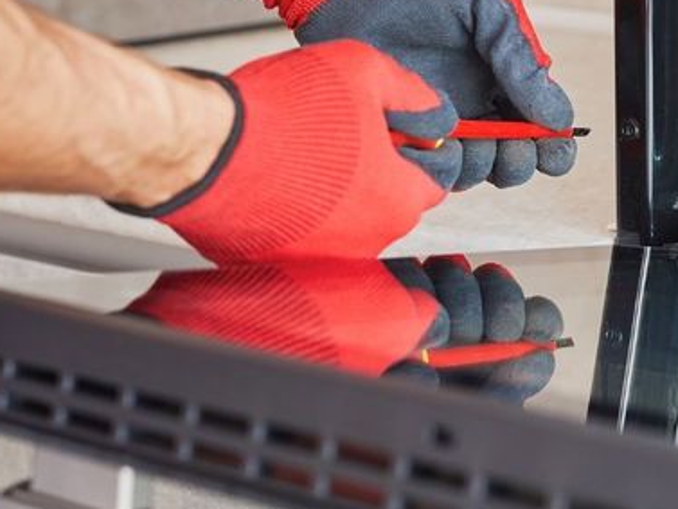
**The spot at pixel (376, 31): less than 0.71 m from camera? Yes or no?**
No.

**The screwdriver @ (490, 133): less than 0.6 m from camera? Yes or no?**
No.

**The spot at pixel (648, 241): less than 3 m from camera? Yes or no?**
Yes.

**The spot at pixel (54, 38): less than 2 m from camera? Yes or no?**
Yes.

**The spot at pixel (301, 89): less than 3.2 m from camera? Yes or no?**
Yes.

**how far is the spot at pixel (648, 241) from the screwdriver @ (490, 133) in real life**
The segment joining the screwdriver @ (490, 133) and the spot at pixel (648, 241) has a length of 170 mm.

